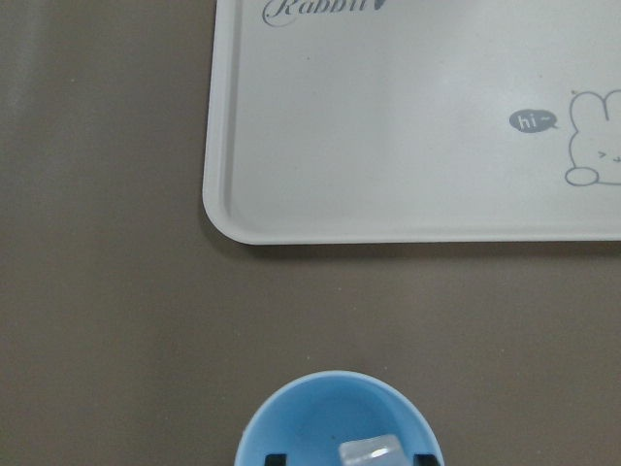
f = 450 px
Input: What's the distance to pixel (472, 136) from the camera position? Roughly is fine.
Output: 28 cm
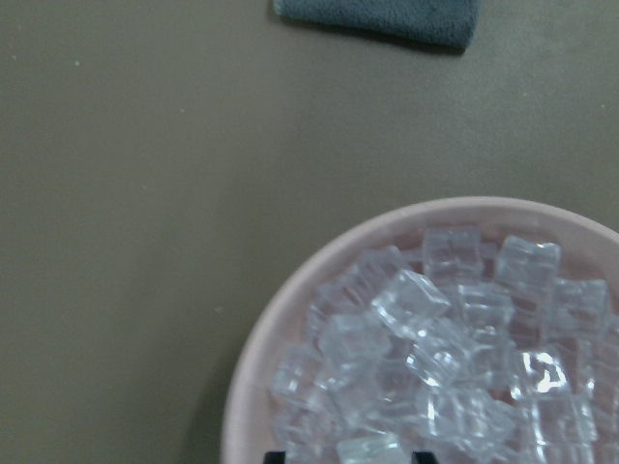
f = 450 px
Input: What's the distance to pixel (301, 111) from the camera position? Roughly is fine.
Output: 28 cm
